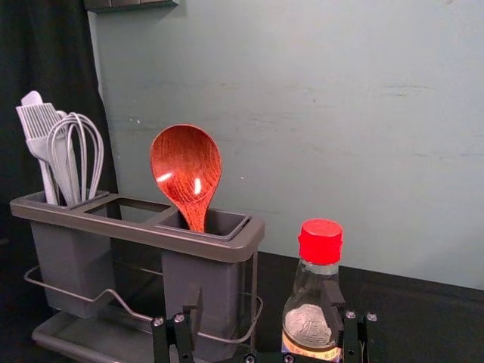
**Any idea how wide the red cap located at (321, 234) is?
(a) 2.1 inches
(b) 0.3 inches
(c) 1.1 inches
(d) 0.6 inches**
c

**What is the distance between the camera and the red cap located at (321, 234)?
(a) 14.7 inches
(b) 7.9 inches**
b

